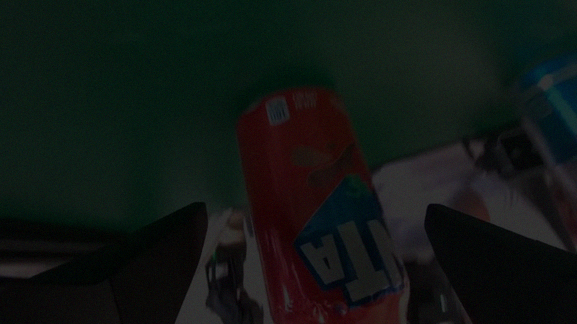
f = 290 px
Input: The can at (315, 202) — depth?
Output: 5.0 inches
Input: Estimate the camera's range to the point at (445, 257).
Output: 3.8 inches
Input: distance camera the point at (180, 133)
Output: 6.7 inches
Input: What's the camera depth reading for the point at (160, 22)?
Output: 4.1 inches
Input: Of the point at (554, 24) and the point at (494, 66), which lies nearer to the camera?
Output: the point at (554, 24)
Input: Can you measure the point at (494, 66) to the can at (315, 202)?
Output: 6.2 inches
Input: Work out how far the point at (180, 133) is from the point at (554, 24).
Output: 8.7 inches
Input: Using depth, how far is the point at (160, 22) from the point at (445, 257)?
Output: 5.0 inches
